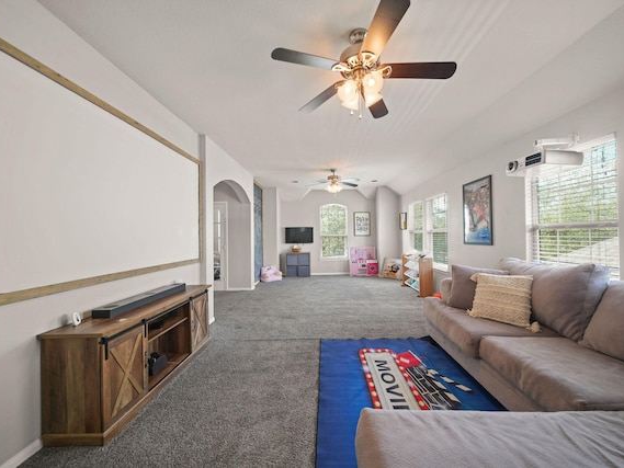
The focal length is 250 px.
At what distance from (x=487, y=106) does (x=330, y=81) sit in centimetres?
180

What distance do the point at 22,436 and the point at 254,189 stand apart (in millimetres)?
5678

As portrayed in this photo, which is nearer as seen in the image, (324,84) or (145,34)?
(145,34)

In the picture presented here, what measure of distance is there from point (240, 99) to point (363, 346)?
2939mm

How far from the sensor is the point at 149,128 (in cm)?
255

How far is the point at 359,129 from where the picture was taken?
3.41 meters

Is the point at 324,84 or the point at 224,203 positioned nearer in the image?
the point at 324,84

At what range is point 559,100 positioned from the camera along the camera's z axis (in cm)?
222

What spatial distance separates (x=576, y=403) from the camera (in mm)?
1097

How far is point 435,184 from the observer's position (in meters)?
5.14

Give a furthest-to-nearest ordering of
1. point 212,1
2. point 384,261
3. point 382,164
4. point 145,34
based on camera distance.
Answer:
point 384,261 → point 382,164 → point 145,34 → point 212,1

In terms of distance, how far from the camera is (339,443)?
4.83 ft

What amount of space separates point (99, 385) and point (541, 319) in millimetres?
3188

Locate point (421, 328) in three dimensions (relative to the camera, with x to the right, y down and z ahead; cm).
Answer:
(146, 124, 322)

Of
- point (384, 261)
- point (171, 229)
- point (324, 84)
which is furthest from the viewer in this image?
point (384, 261)

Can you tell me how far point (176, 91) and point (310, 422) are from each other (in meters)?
3.08

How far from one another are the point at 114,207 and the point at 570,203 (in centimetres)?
423

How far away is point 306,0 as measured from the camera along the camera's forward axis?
59.0 inches

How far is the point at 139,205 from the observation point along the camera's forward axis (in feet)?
7.87

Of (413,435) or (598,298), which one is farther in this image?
(598,298)

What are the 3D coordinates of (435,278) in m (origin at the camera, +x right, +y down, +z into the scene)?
(2.64, 0.95, 5.16)

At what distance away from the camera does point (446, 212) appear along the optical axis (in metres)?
4.78

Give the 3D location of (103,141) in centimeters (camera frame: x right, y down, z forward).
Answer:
(-161, -71, 201)
